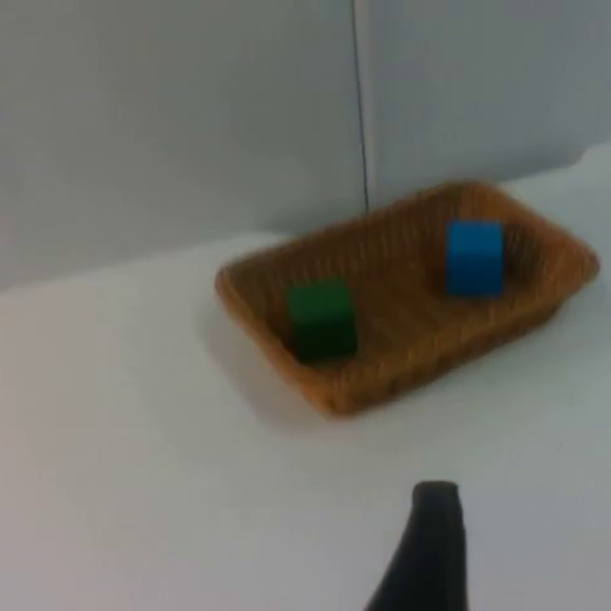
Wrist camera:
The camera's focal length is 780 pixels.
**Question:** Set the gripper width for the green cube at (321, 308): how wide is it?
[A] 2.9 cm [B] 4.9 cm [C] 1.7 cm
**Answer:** B

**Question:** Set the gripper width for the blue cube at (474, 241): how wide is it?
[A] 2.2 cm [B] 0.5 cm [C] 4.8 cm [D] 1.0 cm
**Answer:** C

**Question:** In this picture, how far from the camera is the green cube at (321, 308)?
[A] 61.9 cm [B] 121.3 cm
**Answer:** A

